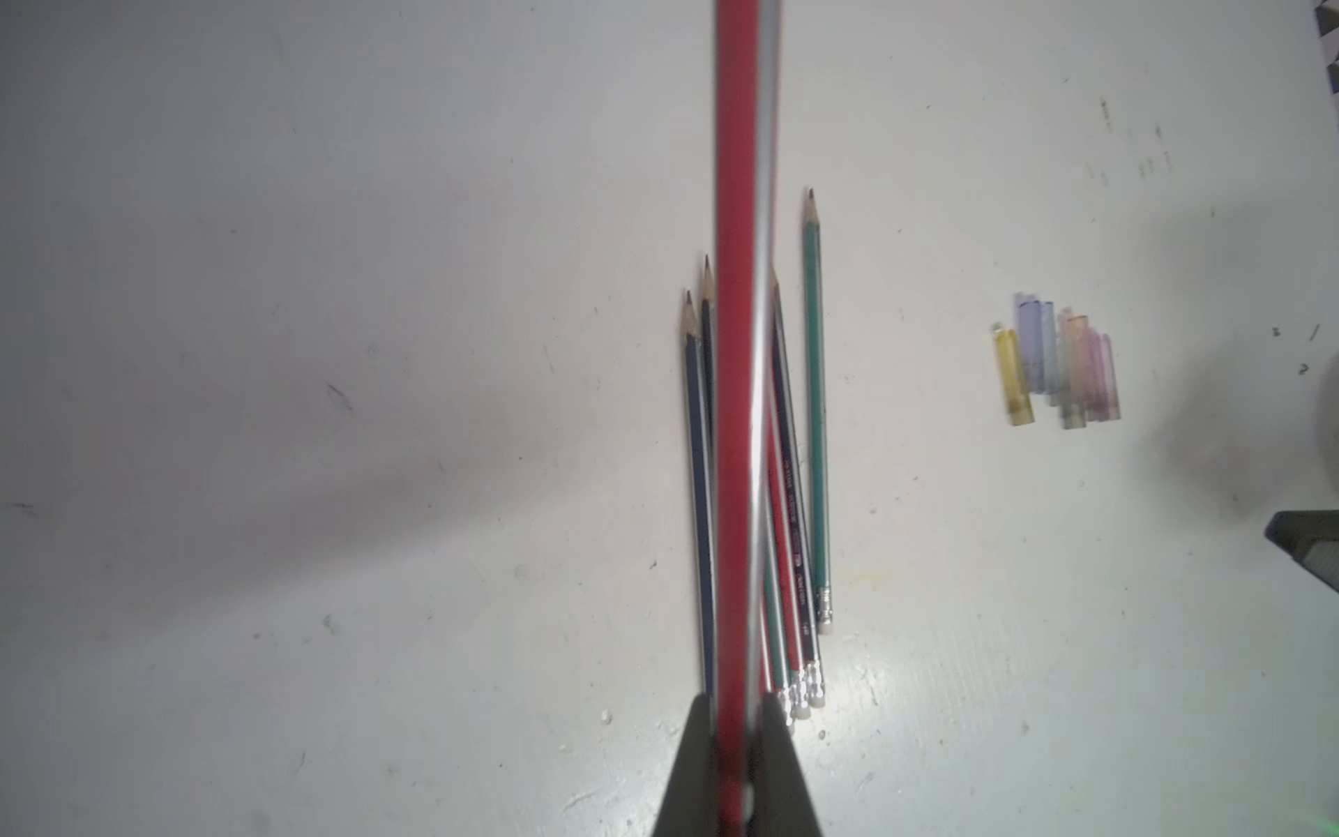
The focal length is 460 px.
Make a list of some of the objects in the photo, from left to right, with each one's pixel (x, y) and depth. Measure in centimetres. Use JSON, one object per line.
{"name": "green pencil", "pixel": [774, 646], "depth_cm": 20.2}
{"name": "green pencil", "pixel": [820, 545], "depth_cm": 21.2}
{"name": "blue translucent plastic tube", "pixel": [1029, 317], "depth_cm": 26.7}

